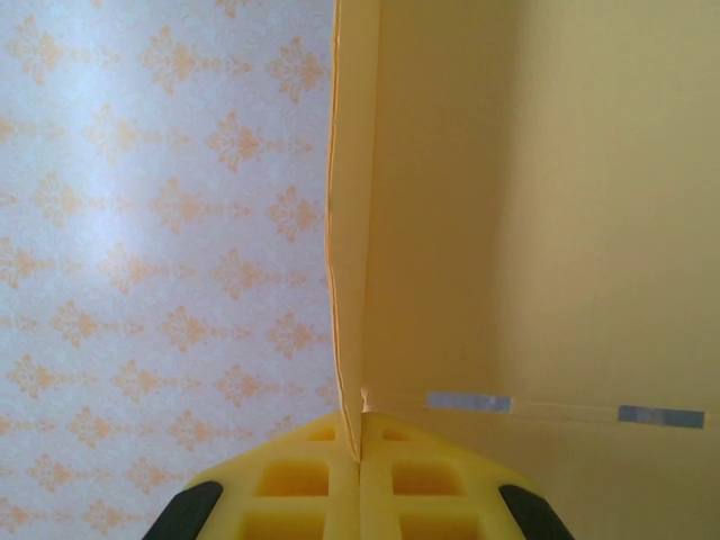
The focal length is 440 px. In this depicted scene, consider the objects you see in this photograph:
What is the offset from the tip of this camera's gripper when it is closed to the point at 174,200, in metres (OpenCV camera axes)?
(-0.192, -0.109, 0.375)

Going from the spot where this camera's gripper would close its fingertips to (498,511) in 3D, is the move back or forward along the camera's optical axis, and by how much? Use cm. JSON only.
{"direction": "back", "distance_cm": 3.7}

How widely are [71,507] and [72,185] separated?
44.0 centimetres

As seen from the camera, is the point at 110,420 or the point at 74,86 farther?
the point at 110,420

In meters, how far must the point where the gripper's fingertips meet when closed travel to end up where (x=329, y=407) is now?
0.477

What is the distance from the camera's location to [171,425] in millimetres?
556

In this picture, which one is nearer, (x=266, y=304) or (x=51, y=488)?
(x=266, y=304)

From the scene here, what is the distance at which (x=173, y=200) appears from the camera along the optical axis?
46.8 cm

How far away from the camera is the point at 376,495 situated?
61mm

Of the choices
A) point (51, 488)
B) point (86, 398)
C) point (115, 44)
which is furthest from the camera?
point (51, 488)

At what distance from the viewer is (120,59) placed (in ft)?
1.394

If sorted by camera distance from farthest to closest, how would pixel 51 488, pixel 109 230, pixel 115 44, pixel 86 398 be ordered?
1. pixel 51 488
2. pixel 86 398
3. pixel 109 230
4. pixel 115 44

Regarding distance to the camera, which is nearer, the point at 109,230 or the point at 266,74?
the point at 266,74

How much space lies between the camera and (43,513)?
59.5 cm

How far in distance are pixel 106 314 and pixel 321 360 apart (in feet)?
0.833

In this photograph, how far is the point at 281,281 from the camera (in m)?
0.498

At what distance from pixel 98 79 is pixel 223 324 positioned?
282 mm

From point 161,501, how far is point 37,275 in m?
0.337

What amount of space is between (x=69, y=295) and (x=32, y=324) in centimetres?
6.1

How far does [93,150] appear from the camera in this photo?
1.478 ft

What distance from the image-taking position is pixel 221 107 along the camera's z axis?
0.440m

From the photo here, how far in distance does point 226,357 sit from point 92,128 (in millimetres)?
284

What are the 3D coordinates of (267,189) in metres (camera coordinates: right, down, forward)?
(-0.092, -0.086, 0.466)

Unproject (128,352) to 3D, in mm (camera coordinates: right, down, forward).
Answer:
(-268, 97, 523)

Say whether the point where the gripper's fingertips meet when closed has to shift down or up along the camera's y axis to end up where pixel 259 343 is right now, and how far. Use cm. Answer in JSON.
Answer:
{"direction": "down", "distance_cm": 5.1}

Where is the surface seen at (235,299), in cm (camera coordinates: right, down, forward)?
(-13.5, 3.3, 50.4)

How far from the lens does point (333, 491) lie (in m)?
0.064
